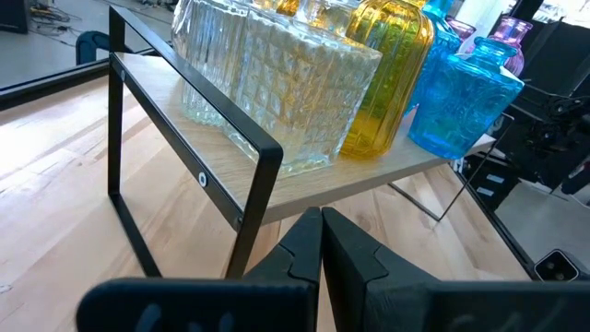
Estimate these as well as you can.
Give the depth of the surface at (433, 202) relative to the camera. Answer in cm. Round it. 52 cm
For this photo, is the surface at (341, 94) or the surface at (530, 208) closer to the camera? the surface at (341, 94)
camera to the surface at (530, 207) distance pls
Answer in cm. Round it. 313 cm
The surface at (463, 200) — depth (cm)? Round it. 56 cm
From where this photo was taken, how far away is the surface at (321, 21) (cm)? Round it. 15 cm
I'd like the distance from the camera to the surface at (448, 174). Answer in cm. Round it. 66 cm
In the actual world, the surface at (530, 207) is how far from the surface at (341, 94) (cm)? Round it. 388 cm
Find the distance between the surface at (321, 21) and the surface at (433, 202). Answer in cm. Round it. 46 cm
